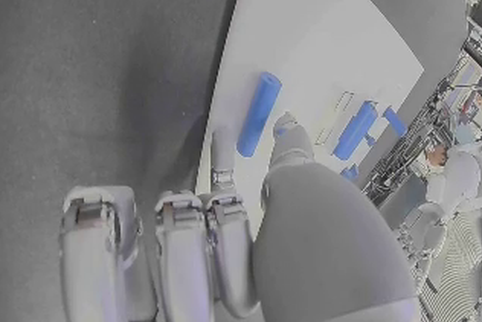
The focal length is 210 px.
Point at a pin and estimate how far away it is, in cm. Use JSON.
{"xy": [260, 113], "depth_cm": 12.4}
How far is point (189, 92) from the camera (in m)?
0.11
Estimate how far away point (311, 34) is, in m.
0.12
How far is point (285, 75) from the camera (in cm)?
13.3
